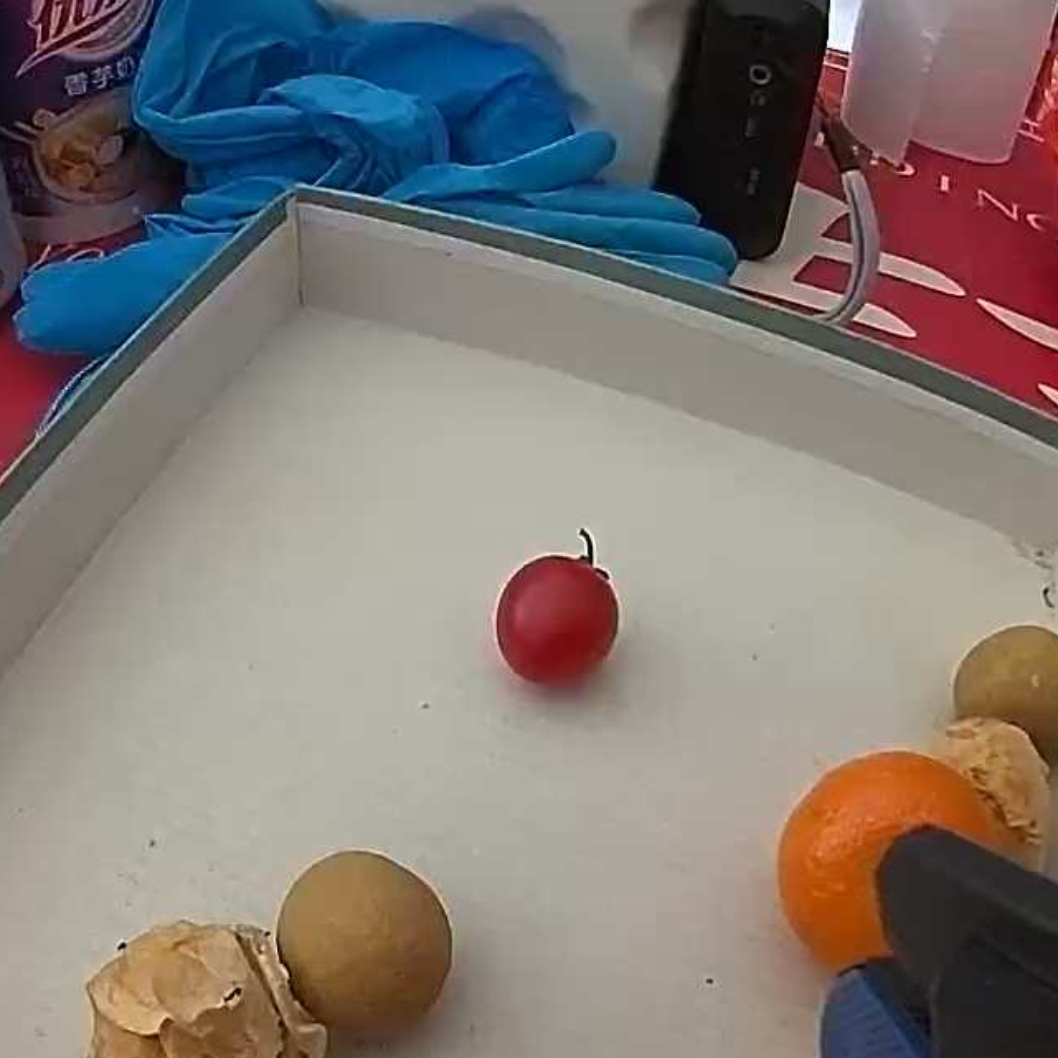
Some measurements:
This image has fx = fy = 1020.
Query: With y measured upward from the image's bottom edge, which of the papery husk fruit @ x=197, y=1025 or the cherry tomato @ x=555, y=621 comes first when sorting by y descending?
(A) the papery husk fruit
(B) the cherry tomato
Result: B
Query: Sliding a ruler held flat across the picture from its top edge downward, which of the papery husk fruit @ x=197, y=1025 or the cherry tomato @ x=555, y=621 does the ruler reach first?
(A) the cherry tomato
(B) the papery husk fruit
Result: A
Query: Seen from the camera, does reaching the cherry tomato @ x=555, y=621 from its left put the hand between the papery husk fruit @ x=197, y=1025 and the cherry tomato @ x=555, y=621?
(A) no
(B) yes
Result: B
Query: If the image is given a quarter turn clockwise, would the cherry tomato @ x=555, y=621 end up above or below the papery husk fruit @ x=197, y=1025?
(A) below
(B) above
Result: A
